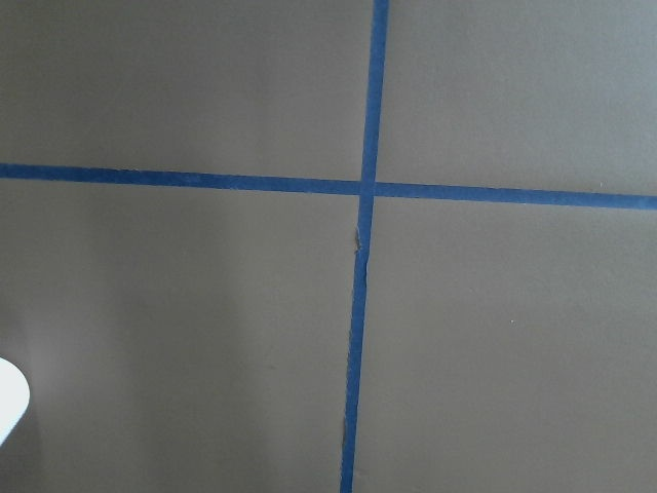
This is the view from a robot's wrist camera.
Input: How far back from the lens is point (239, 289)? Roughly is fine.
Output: 14 inches
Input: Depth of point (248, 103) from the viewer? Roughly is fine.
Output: 13 inches
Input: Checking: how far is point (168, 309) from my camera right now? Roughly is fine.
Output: 14 inches
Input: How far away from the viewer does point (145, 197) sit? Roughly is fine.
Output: 13 inches
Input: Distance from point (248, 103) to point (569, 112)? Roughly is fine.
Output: 9 inches
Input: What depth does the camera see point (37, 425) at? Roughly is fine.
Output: 14 inches
